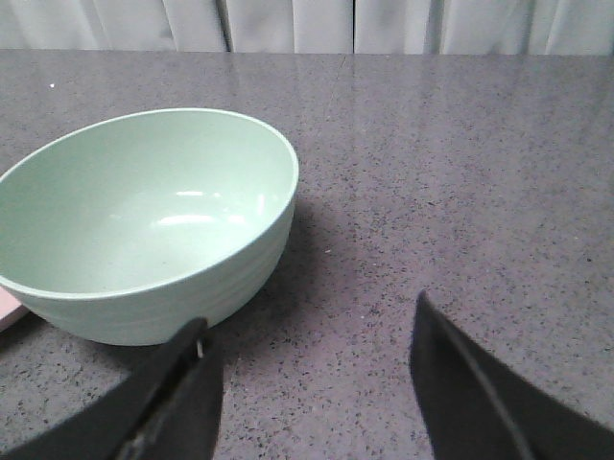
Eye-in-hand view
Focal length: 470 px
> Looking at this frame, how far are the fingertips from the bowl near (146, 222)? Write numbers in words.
Thirty centimetres.
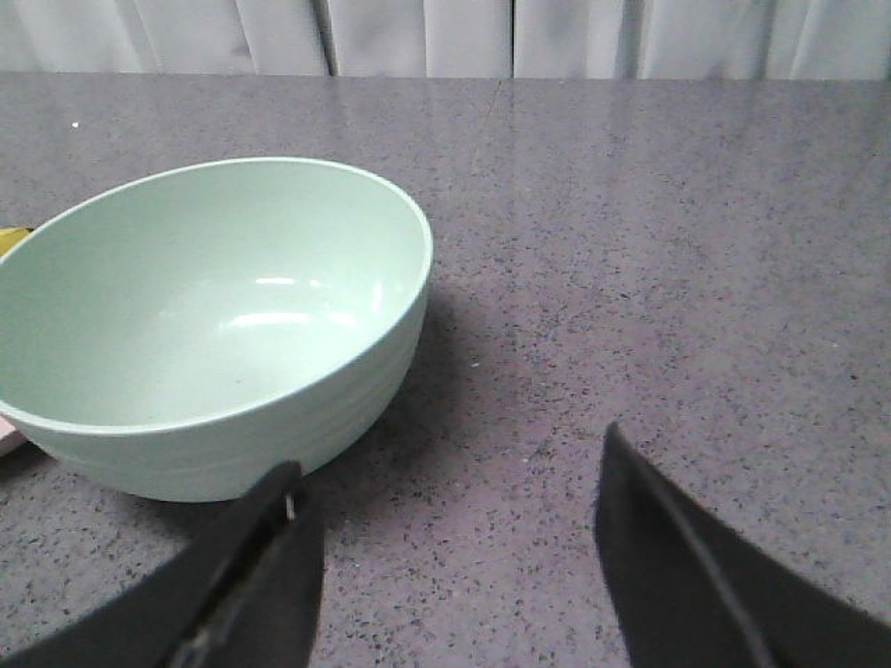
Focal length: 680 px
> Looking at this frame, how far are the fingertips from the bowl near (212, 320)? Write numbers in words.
Thirty-one centimetres.
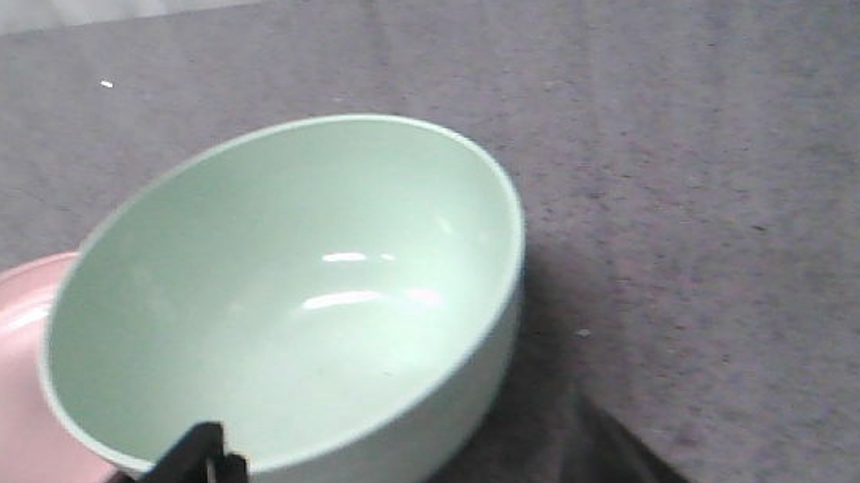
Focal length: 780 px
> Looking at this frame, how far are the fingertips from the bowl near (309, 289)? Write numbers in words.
Thirty centimetres.
